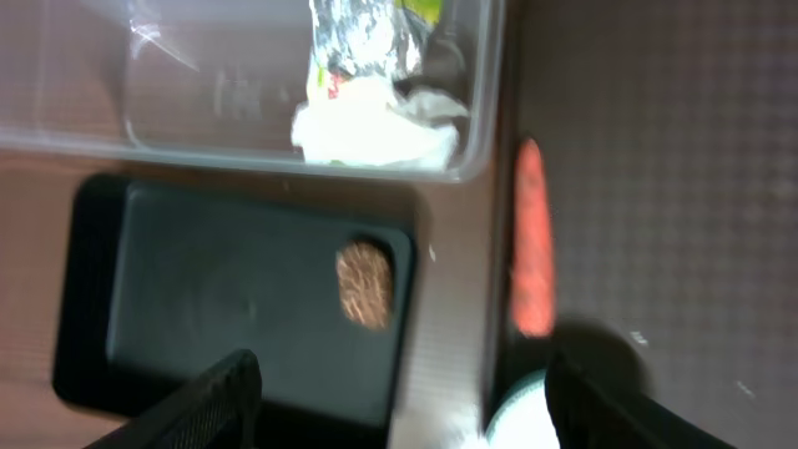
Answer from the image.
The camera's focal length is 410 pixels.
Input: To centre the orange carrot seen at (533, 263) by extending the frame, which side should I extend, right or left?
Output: Right.
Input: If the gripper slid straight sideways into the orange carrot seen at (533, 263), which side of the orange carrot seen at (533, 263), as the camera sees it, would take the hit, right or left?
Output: Left.
